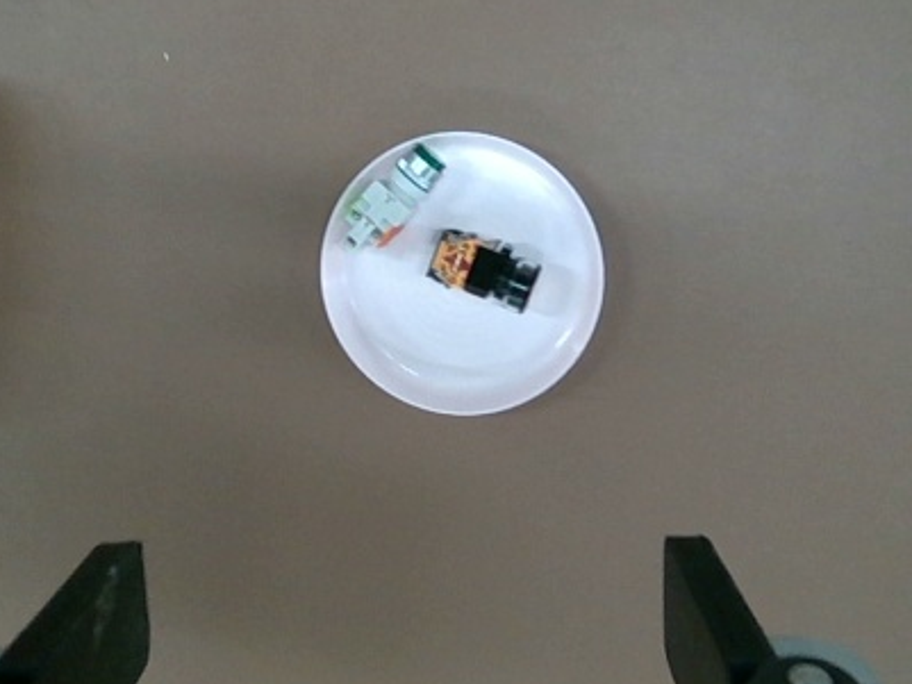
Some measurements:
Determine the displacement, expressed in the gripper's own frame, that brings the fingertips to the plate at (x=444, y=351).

0.3 centimeters to the right; 6.7 centimeters down; 42.2 centimeters forward

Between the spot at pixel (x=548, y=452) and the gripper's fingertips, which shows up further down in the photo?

The gripper's fingertips

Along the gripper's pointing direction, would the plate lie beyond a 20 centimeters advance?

Yes

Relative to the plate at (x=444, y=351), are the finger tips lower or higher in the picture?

Lower

